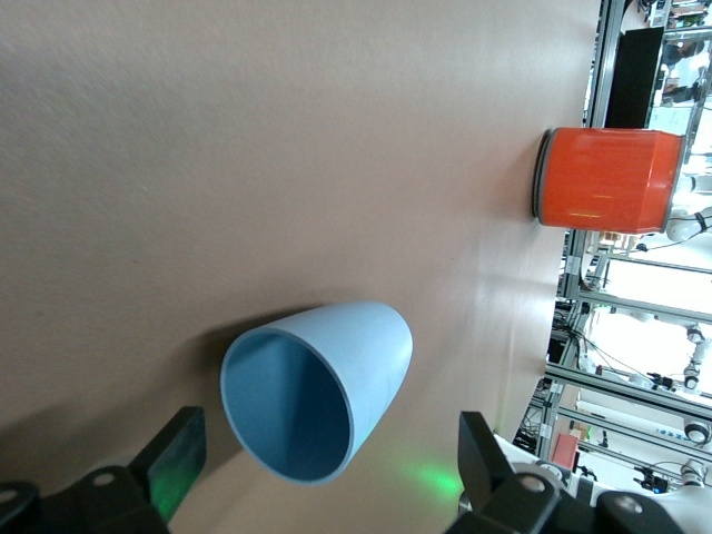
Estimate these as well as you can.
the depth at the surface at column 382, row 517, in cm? 43.4 cm.
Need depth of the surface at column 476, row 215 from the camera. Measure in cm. 51.9 cm.
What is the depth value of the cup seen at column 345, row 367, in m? 0.187 m.
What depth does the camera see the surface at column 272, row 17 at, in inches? 8.1 in.
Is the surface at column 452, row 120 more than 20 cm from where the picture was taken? Yes.
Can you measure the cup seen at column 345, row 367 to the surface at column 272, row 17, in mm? 169 mm.
